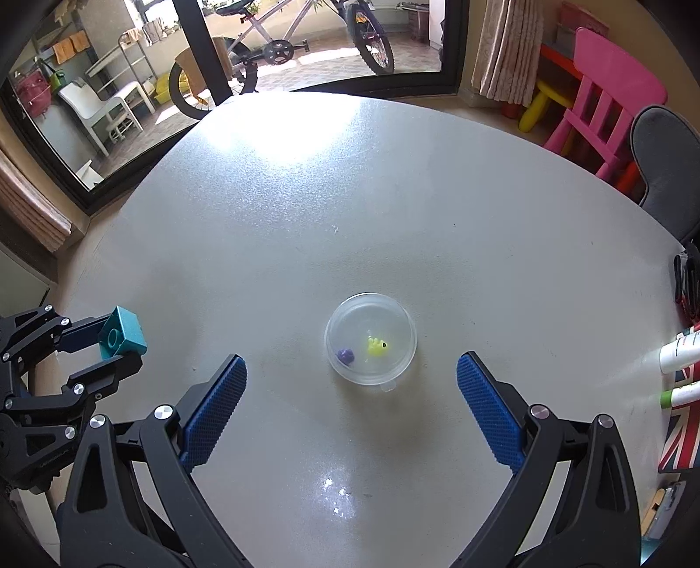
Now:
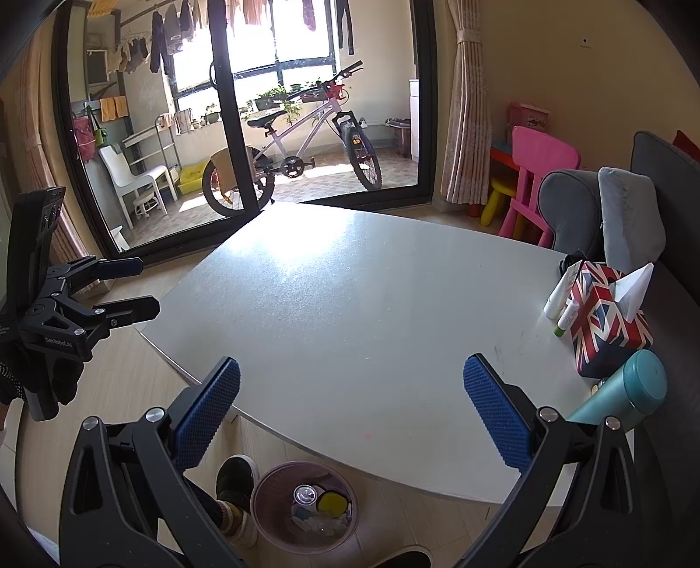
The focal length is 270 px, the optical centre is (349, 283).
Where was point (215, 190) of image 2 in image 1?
[187, 94]
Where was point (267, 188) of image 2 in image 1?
[248, 80]
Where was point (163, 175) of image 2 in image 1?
[135, 91]
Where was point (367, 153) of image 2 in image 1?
[376, 33]
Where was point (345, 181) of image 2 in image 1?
[348, 66]
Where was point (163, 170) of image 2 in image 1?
[134, 86]
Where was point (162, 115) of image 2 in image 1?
[127, 32]
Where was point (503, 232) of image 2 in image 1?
[552, 145]
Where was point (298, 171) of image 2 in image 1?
[286, 57]
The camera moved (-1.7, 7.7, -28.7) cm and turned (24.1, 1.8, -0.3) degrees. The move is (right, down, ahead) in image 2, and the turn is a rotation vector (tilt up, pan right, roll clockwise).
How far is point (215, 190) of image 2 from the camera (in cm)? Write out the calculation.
In image 1: (187, 94)
Lens distortion: too large to triangulate
Estimated depth ≈ 161.6 cm
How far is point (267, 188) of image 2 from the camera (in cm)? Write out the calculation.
In image 1: (248, 80)
Lens distortion: too large to triangulate
Estimated depth ≈ 162.9 cm
